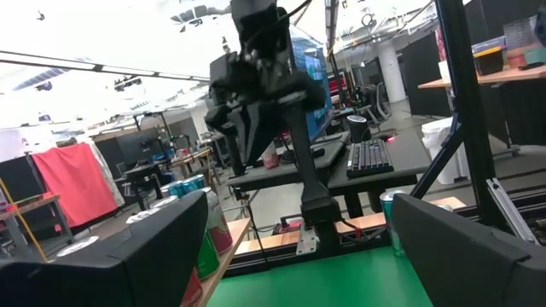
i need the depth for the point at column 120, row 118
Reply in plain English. The point at column 120, row 118 is at a depth of 478.6 cm.
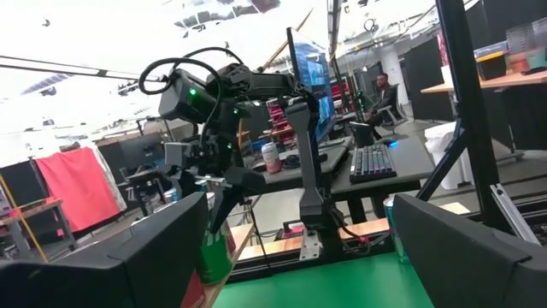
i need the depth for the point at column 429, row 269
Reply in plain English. The point at column 429, row 269 is at a depth of 8.6 cm.
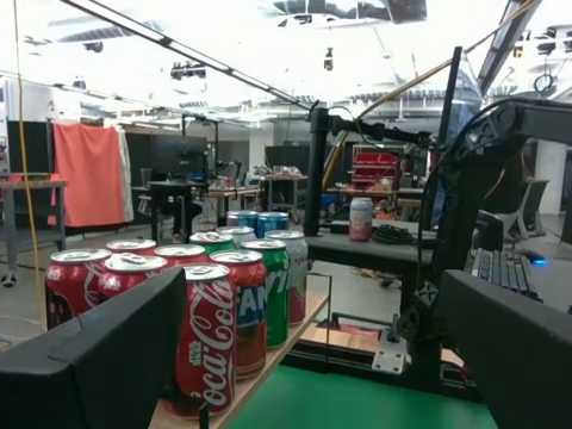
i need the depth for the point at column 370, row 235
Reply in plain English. The point at column 370, row 235 is at a depth of 115.1 cm.
